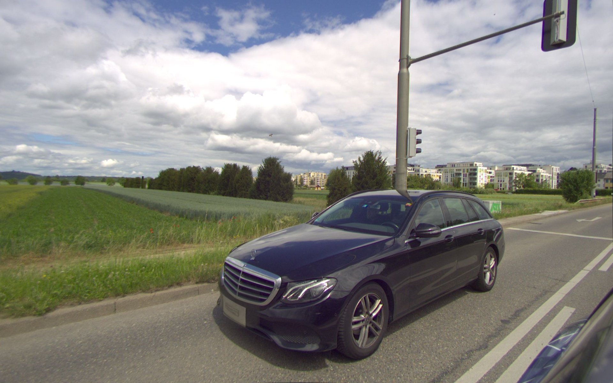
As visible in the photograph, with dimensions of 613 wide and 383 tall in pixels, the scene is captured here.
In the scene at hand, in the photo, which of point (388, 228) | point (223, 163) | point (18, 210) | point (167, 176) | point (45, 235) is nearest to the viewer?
point (388, 228)

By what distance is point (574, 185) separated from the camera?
31067mm

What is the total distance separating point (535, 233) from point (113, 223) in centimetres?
1906

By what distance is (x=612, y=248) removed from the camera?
8.10 m

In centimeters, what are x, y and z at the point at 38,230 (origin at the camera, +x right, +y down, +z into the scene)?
(-1098, 170, 1318)

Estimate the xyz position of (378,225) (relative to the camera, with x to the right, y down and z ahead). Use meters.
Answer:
(1.15, 0.55, 4.81)

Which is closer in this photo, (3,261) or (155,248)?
(3,261)

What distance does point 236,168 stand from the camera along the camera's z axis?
160ft

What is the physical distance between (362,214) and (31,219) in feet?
73.1

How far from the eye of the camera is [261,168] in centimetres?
3945

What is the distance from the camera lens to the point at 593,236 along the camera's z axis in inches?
399

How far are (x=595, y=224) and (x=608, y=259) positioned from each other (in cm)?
926

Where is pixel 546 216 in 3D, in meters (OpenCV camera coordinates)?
(12.52, 1.41, 16.29)

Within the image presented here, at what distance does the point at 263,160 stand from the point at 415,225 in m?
35.6

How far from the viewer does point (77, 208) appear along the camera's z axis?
2630 centimetres

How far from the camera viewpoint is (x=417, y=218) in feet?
13.6

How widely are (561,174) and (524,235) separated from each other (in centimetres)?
2985

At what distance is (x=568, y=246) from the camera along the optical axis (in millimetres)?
8524

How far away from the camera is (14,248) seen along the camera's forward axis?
949 centimetres

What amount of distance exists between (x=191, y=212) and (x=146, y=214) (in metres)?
4.52

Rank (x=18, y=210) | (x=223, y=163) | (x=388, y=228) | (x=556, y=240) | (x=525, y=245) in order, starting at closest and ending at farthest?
(x=388, y=228) → (x=525, y=245) → (x=556, y=240) → (x=18, y=210) → (x=223, y=163)

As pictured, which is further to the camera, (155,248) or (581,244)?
(155,248)

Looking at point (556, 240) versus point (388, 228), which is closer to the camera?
point (388, 228)
